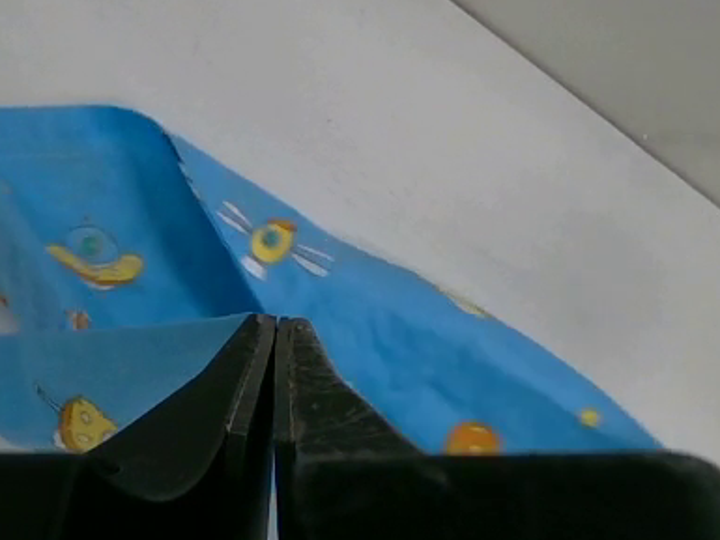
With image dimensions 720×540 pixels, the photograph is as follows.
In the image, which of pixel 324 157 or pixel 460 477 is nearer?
pixel 460 477

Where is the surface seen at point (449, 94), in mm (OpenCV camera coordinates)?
(65, -129, 539)

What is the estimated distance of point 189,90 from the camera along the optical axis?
43.2 centimetres

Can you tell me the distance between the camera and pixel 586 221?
581mm

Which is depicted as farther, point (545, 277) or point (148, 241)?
point (545, 277)

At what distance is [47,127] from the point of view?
14.65 inches

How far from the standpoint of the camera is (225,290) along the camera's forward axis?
15.19 inches

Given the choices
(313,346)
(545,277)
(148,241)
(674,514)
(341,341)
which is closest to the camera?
(674,514)

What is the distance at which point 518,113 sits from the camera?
571 mm

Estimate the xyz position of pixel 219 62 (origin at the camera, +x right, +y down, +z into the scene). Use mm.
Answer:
(-87, -129, 446)

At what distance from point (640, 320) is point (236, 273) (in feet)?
1.13

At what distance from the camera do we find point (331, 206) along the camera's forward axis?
1.525 feet

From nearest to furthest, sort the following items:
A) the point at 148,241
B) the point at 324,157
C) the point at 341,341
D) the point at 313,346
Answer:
the point at 313,346 → the point at 148,241 → the point at 341,341 → the point at 324,157

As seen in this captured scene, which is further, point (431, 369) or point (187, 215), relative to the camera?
point (431, 369)

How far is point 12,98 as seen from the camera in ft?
1.23

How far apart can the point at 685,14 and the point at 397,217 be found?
24.5cm

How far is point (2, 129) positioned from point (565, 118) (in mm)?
424

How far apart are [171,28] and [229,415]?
394 millimetres

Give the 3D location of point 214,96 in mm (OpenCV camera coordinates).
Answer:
(-89, -106, 439)

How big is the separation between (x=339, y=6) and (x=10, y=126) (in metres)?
0.24

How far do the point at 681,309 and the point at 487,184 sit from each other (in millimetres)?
208

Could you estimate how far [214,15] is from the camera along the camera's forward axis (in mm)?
452

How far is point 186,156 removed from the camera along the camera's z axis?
40.4cm
